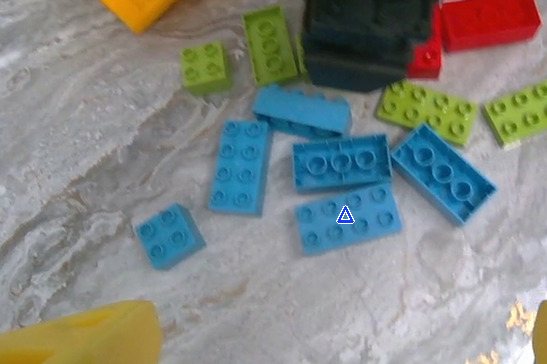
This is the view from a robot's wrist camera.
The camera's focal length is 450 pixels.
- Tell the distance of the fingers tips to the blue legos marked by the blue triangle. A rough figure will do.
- Approx. 19cm.
